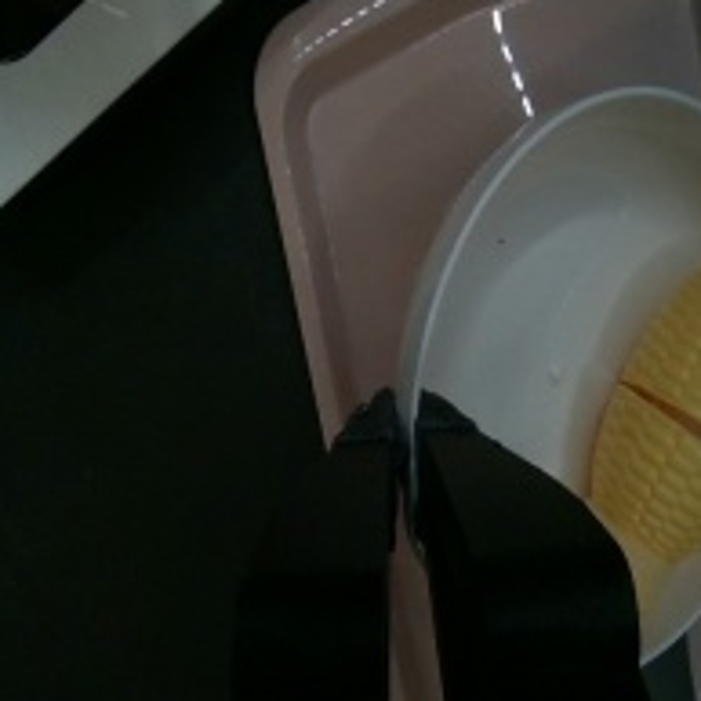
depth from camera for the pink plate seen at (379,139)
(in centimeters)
Roughly 17.1 centimeters.

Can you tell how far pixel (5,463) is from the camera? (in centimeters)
Looks like 19.1 centimeters.

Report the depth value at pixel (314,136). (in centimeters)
Approximately 17.2 centimeters.

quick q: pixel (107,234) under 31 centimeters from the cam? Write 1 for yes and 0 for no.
1

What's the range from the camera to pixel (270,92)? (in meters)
About 0.163 meters from the camera.

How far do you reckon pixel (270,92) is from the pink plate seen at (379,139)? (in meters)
~0.033 meters

